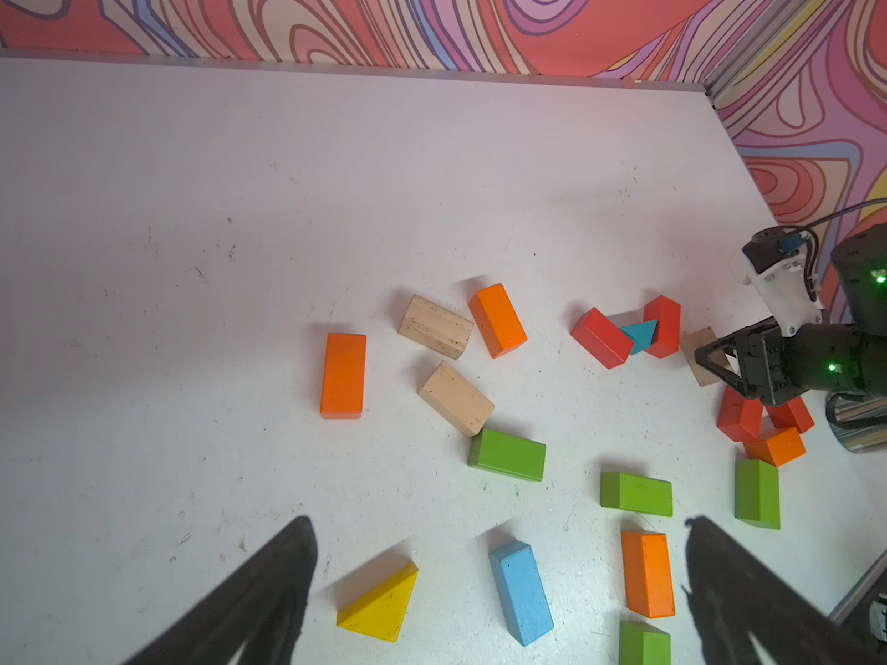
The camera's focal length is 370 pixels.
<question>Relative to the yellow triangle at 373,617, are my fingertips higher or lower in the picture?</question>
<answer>In the picture, the fingertips appear higher than the yellow triangle at 373,617.</answer>
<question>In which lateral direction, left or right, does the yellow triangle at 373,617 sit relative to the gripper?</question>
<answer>In the photo, the yellow triangle at 373,617 is found to the left of the gripper.</answer>
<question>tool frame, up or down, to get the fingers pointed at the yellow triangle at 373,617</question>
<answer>To aim directly at the yellow triangle at 373,617, the end effector must shift, in its own frame, down.</answer>
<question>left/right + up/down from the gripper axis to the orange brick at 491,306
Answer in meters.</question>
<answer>The in-plane displacement from the gripper axis to the orange brick at 491,306 amounts to 0.004m to the left and 0.057m down.</answer>
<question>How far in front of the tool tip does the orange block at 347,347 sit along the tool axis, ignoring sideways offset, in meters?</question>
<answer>The axial distance from the jaws to the orange block at 347,347 is 0.194m.</answer>
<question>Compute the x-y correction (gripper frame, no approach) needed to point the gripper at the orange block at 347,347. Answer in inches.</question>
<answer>To center the orange block at 347,347 on the tool axis, the gripper moves 4.6in to the left and 2.3in down.</answer>
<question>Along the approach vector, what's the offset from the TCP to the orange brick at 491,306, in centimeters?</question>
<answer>The approach-axis offset between the TCP and the orange brick at 491,306 is 26.5cm.</answer>
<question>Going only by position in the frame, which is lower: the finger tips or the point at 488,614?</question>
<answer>The point at 488,614 is lower in the frame.</answer>
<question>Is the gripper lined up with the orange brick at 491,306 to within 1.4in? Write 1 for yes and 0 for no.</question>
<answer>0</answer>
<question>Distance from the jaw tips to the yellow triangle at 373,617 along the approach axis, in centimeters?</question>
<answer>Only counting the approach direction, the yellow triangle at 373,617 is forward of the fingertip plane by 7.8cm.</answer>
